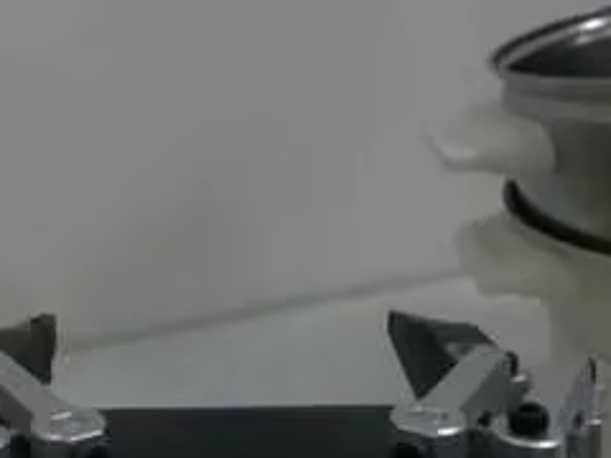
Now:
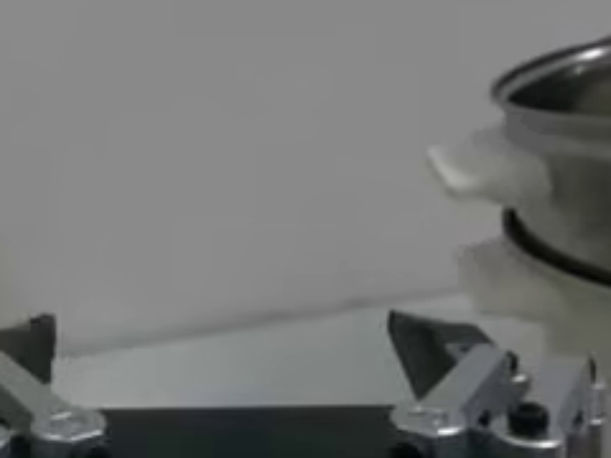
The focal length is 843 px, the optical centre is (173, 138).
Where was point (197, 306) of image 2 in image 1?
[193, 295]
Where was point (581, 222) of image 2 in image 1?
[586, 191]
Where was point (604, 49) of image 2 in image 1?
[607, 18]
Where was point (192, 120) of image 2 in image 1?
[183, 105]
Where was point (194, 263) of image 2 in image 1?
[189, 251]
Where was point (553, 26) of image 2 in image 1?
[551, 0]
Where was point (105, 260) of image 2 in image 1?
[98, 251]
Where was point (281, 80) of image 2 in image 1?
[273, 61]
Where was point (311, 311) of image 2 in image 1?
[310, 298]
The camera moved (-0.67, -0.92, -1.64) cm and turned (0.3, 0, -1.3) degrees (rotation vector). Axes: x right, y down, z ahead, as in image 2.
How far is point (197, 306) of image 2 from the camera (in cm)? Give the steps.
Match in image 1: (193, 295)
Lens distortion: small
Without the rotation = (193, 295) rotated by (-0.3, 0, 1.3) degrees = (189, 300)
Disparity in x = 189 - 197 = -8 px, too small to triangulate
Depth ~ 77.3 cm
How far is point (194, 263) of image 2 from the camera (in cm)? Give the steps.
Match in image 1: (189, 251)
Lens distortion: small
Without the rotation = (189, 251) rotated by (-0.3, 0, 1.3) degrees = (186, 256)
Disparity in x = 186 - 194 = -8 px, too small to triangulate
Depth ~ 76.6 cm
